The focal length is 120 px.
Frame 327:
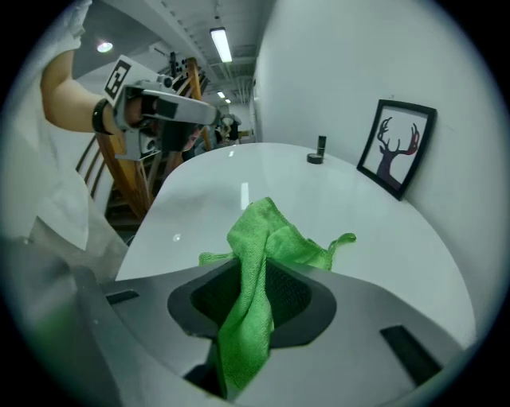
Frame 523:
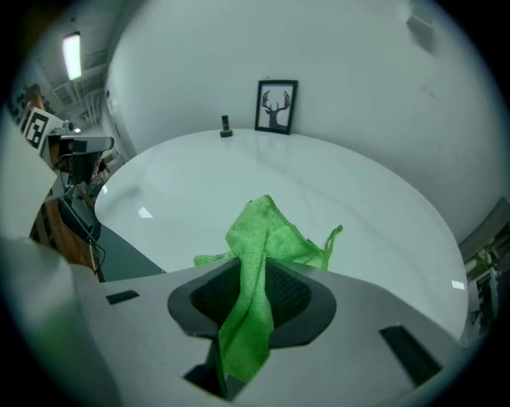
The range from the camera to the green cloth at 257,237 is 0.114 meters.
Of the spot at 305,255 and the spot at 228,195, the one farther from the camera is the spot at 228,195.
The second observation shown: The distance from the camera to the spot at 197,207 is 0.170 meters.
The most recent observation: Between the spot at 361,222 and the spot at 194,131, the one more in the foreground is the spot at 361,222.
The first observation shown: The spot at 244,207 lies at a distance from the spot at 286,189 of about 0.091 meters.
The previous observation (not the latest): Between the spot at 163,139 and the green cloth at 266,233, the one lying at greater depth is the spot at 163,139.
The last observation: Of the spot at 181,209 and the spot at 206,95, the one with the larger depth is the spot at 206,95.
